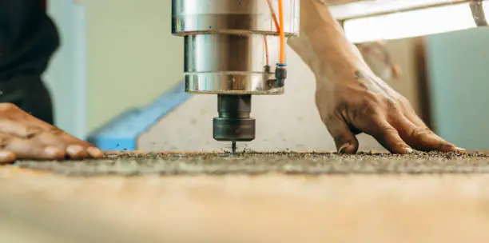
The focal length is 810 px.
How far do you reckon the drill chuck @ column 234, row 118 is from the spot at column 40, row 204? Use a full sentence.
The spot at column 40, row 204 lies at a distance from the drill chuck @ column 234, row 118 of about 0.302 metres.
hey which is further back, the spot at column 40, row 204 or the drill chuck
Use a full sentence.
Of the pair the spot at column 40, row 204 and the drill chuck, the one farther out is the drill chuck.
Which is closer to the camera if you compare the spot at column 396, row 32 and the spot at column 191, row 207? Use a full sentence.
In the depth comparison of the spot at column 396, row 32 and the spot at column 191, row 207, the closer one is the spot at column 191, row 207.
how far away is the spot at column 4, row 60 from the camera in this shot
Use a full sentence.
The distance from the camera to the spot at column 4, row 60 is 1.069 metres.
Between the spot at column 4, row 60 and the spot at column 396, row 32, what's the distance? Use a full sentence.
A straight line from the spot at column 4, row 60 to the spot at column 396, row 32 would be 0.547 metres long.
